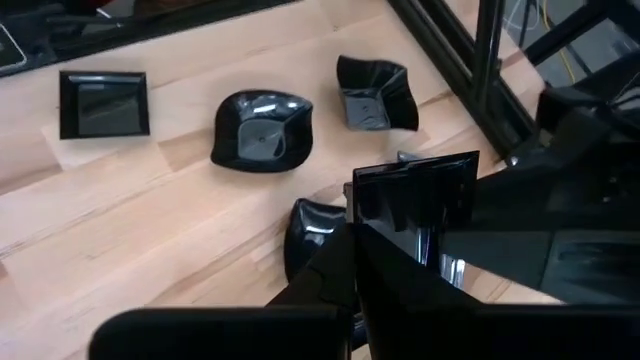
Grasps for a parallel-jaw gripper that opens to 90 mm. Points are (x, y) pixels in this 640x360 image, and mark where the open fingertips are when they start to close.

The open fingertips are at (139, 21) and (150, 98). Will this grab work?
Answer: No

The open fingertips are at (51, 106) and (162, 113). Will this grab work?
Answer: Yes

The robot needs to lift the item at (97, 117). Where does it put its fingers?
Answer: [[48, 109], [163, 108]]

